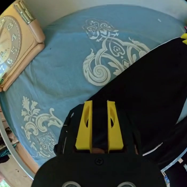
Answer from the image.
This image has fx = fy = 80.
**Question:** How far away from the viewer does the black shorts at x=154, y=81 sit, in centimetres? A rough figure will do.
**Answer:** 14 cm

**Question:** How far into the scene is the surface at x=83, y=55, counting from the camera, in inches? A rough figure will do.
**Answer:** 6 in

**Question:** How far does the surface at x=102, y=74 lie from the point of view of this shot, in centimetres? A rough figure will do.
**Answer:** 16 cm

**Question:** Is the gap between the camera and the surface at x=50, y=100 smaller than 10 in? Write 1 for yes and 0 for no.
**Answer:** 1

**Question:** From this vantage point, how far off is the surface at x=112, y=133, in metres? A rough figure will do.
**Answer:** 0.07 m

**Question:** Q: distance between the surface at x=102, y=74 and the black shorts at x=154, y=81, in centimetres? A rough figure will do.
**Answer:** 12 cm

